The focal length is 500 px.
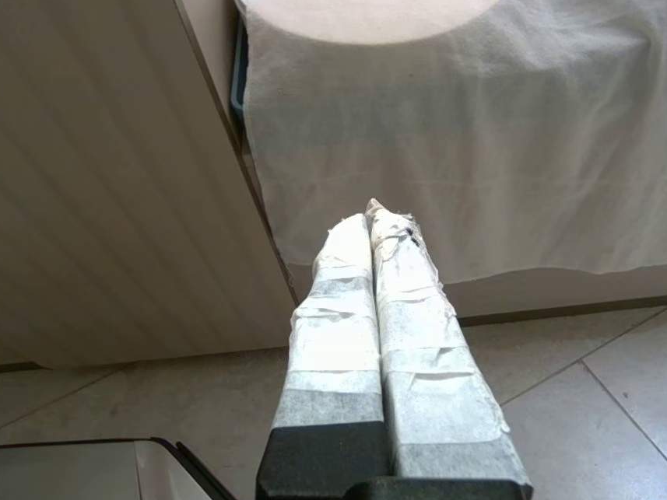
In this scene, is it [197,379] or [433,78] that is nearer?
[433,78]

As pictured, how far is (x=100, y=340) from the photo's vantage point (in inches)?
27.37

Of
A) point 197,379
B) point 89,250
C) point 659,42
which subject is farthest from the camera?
point 197,379

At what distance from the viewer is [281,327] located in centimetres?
68.5

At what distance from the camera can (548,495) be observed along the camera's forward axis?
2.038 ft

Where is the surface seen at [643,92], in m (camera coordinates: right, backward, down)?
(0.250, -0.400, -0.128)

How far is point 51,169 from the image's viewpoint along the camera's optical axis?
0.419 meters

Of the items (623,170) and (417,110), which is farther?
(623,170)

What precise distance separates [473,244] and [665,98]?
0.206 meters

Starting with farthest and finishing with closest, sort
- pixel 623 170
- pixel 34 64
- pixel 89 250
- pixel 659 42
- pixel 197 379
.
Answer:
pixel 197 379
pixel 89 250
pixel 623 170
pixel 659 42
pixel 34 64

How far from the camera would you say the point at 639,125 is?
16.47 inches

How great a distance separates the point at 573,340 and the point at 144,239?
0.601 m

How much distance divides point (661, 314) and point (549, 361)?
0.612 ft

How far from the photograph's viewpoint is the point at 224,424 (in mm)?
729

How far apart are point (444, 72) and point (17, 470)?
0.537 metres

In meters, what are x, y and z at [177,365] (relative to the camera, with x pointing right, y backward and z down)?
(-0.248, -0.788, 0.184)

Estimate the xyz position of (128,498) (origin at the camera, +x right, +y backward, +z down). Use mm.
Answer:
(-187, -447, 227)

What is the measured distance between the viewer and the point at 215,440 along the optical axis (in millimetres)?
718

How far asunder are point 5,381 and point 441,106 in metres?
0.822

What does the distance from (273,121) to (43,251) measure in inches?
11.46

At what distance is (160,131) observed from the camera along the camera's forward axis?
0.391 metres

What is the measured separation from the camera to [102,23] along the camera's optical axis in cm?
31.7

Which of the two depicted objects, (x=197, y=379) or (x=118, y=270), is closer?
(x=118, y=270)
